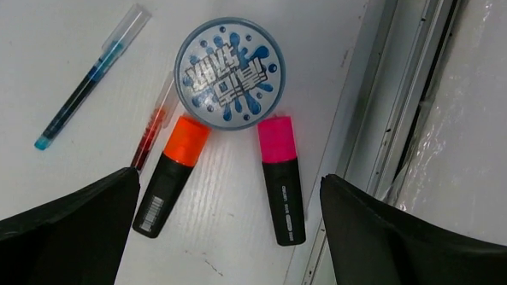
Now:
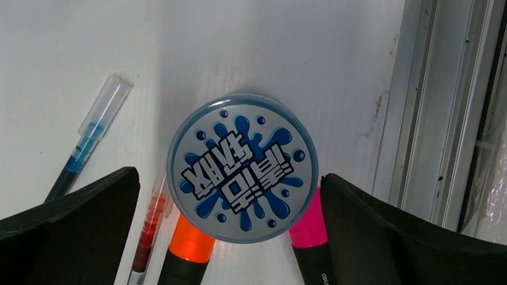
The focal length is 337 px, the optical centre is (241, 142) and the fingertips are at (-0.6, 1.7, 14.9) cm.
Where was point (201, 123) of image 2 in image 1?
[205, 34]
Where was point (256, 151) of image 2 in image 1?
[242, 61]
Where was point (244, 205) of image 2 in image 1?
[228, 100]
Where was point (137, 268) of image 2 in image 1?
[135, 165]
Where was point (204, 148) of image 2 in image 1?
[205, 53]
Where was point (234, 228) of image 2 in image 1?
[219, 117]
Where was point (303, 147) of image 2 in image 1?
[276, 62]
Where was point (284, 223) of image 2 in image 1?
[255, 118]
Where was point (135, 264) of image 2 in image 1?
[134, 163]
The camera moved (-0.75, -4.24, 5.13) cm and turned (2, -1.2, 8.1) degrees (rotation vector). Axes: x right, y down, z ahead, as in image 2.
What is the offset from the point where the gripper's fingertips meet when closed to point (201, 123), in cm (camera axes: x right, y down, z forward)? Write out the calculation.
Same point in image 1: (205, 34)
Lens distortion: small
Corrected for the turn = (205, 34) rotated by (-2, 1.2, -8.1) degrees = (199, 53)
Parallax in y = 53 - 123 = -70 px
Pixels from centre = 53 - 142 = -89 px
Depth = (focal length · move down - pixels from centre · move ahead) / parallax = (337 · (-4.24) - (-89) · 5.13) / (-70) = (-1428.88 - (-456.57)) / (-70) = -972.31 / (-70) = 13.9 cm
Right of the camera = (x - centre x) · depth / focal length = (201 - 241) · 13.9 / 337 = -1.6 cm
Down from the camera = (y - centre y) · depth / focal length = (123 - 142) · 13.9 / 337 = -0.8 cm
Offset = (right, down, depth) - fingertips = (-1.6, -0.8, 13.9) - (-0.6, 1.7, 14.9) = (-1.0, -2.5, -1.0) cm
Is that point where the fingertips would close? no
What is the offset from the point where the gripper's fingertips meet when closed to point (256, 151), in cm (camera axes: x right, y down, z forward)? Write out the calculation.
Same point in image 1: (242, 61)
Lens distortion: small
Corrected for the turn = (242, 61) rotated by (-2, 1.2, -8.1) degrees = (238, 73)
Parallax in y = 73 - 151 = -78 px
Pixels from centre = 73 - 142 = -69 px
Depth = (focal length · move down - pixels from centre · move ahead) / parallax = (337 · (-4.24) - (-69) · 5.13) / (-78) = (-1428.88 - (-353.97)) / (-78) = -1074.91 / (-78) = 13.8 cm
Right of the camera = (x - centre x) · depth / focal length = (256 - 241) · 13.8 / 337 = 0.6 cm
Down from the camera = (y - centre y) · depth / focal length = (151 - 142) · 13.8 / 337 = 0.4 cm
Offset = (right, down, depth) - fingertips = (0.6, 0.4, 13.8) - (-0.6, 1.7, 14.9) = (1.2, -1.3, -1.1) cm
Is that point where the fingertips would close? maybe
